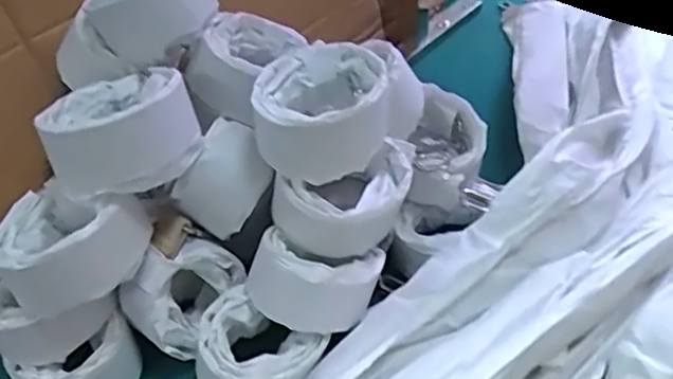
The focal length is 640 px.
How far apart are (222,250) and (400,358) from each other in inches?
6.14

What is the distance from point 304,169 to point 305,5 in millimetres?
347

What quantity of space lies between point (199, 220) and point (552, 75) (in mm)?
399

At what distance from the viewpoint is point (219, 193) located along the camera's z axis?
1.517 ft

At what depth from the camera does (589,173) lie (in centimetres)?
51.4

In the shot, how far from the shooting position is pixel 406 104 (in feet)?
1.716

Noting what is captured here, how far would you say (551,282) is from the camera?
0.461 m

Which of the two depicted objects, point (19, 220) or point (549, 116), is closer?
point (19, 220)

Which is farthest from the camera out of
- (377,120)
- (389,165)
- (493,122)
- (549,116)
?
(493,122)

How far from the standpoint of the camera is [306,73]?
1.531ft

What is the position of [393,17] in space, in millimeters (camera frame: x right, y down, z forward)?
(73, -223, 830)

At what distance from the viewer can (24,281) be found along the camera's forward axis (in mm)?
397

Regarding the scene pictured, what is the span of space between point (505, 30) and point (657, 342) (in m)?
0.527

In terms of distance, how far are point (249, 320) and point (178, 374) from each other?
0.081 meters

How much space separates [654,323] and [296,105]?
29.4 cm

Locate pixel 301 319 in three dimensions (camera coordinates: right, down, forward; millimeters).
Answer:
(-25, 90, 444)

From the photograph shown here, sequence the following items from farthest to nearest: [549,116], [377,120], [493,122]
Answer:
[493,122]
[549,116]
[377,120]

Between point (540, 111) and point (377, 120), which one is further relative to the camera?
point (540, 111)

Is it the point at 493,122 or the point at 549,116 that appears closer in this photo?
the point at 549,116

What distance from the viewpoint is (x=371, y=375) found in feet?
1.456

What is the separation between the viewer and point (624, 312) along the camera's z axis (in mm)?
472

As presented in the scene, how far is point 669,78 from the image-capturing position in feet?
2.388

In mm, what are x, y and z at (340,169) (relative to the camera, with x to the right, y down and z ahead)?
(3, -13, 437)
